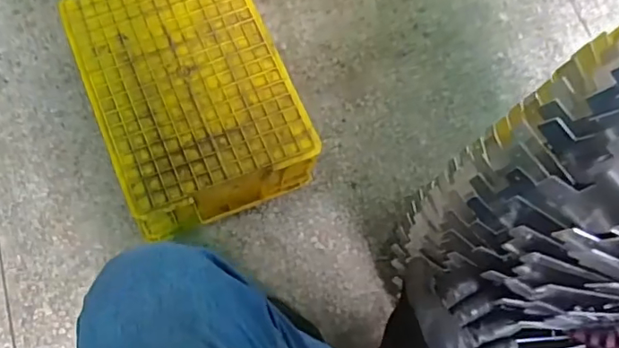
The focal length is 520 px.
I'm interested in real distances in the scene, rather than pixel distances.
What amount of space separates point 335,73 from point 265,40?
185mm

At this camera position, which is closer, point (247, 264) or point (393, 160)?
point (247, 264)

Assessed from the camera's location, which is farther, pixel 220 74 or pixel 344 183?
pixel 344 183

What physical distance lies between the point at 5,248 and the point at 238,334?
53.6 centimetres

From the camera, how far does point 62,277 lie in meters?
0.736

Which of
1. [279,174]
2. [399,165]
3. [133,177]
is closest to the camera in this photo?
[133,177]

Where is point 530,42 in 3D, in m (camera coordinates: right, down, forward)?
(0.368, -0.223, 0.975)

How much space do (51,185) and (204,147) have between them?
0.890ft

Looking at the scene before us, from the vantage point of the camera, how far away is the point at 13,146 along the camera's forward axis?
0.765 meters

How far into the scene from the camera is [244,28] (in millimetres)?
764

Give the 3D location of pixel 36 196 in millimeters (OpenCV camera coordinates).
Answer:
(-425, 35, 758)

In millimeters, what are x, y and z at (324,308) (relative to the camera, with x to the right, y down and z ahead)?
(20, 205, 811)

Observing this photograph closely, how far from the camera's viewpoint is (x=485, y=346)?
55.3 cm

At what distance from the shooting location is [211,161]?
0.704 metres

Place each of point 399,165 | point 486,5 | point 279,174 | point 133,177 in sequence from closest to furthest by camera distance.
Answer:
point 133,177 < point 279,174 < point 399,165 < point 486,5

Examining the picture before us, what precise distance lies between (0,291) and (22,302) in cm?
3.7

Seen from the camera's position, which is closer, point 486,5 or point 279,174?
point 279,174

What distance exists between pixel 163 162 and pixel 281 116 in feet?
0.585

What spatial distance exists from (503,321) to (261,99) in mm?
406

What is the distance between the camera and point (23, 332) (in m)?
0.701

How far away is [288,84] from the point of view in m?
0.752

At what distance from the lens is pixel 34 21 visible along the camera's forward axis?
2.673 ft

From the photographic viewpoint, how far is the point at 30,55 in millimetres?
802
